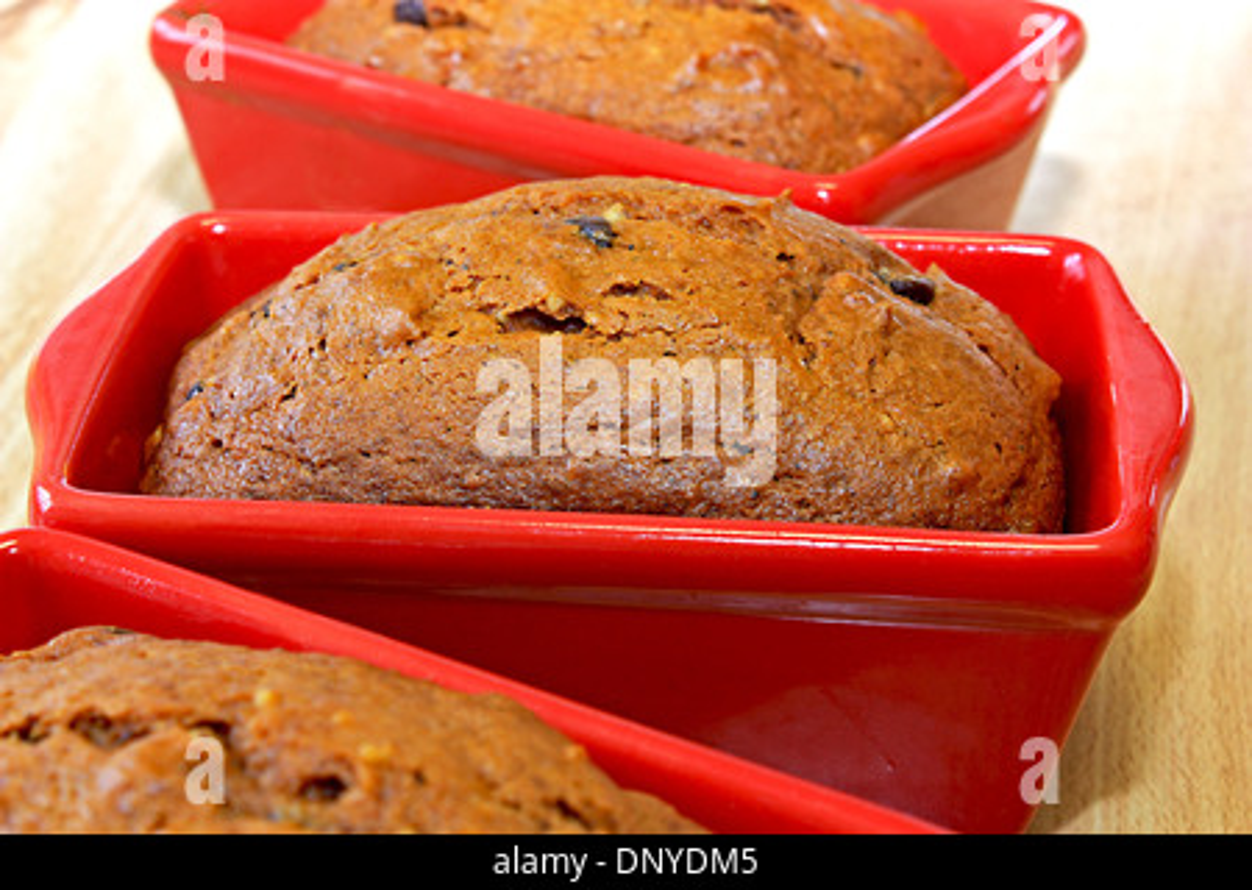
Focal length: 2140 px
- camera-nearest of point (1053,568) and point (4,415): point (1053,568)
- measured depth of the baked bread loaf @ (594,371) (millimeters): 310
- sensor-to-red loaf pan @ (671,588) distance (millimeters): 292
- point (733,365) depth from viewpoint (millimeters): 309
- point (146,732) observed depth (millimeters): 254
